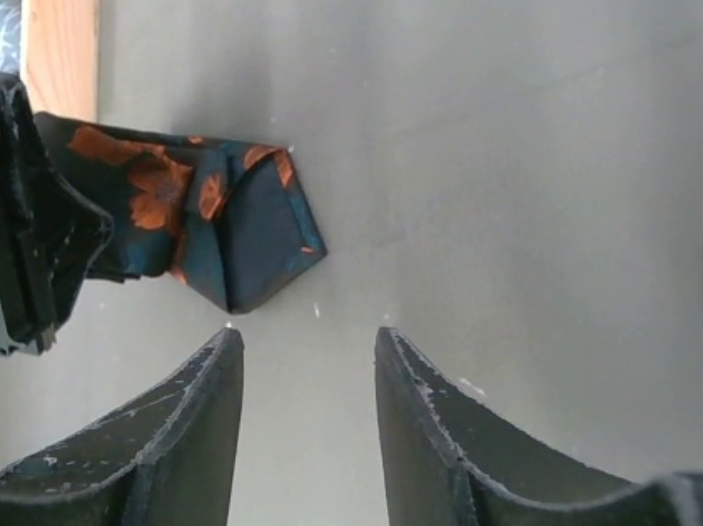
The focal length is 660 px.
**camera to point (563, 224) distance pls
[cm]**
19.2 cm.

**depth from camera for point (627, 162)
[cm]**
18.0 cm.

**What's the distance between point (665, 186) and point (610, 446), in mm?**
70 mm.

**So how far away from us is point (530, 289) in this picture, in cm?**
19.8 cm.

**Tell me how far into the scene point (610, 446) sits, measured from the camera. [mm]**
178 mm.

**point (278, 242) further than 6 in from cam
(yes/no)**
Yes.

